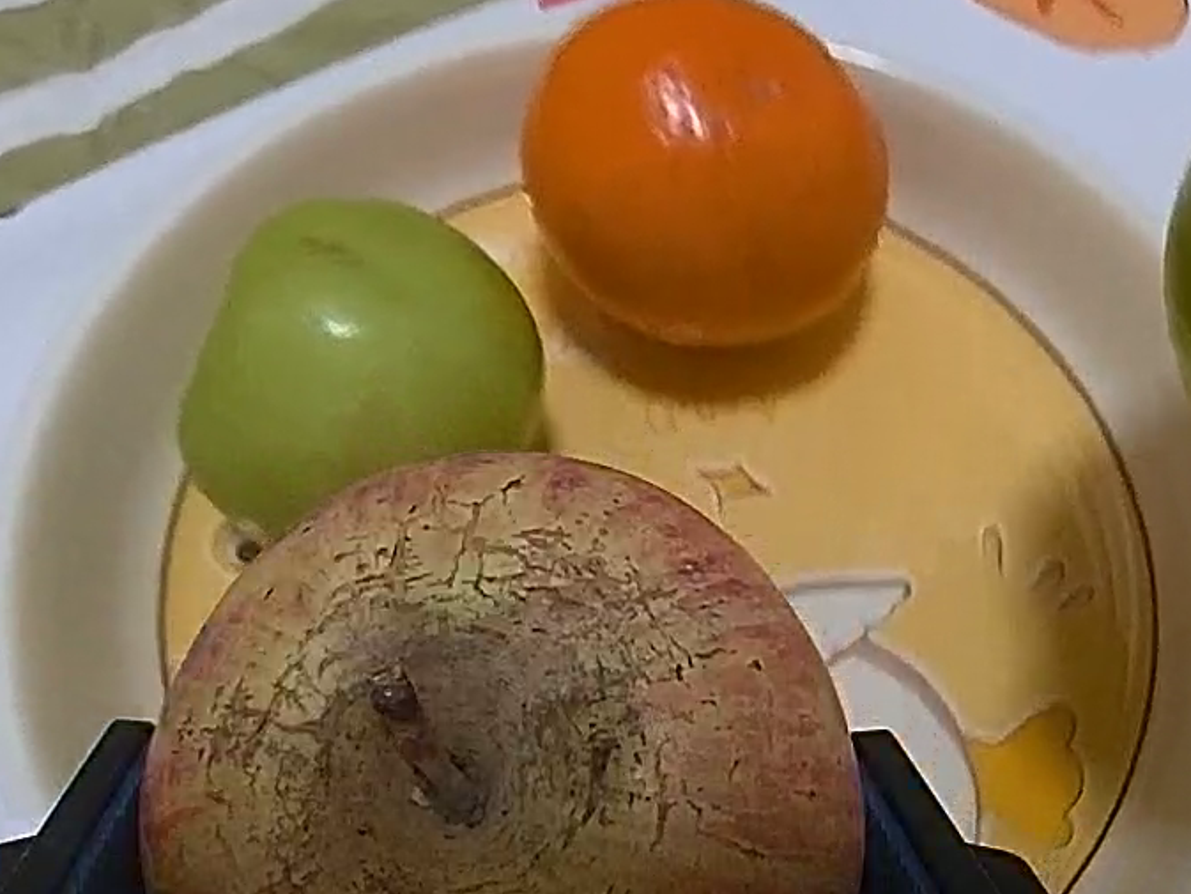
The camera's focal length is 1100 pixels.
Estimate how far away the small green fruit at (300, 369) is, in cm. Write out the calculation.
Real size: about 5.0 cm
Edges: (178, 415), (517, 290)
Apparent size = sqrt((517 - 178)^2 + (415 - 290)^2) = 361 px
Depth = focal length * real size / apparent size = 1100 * 5.0 / 361 = 15.2 cm
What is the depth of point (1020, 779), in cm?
14.4
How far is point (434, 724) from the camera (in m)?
0.088
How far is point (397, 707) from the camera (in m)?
0.090
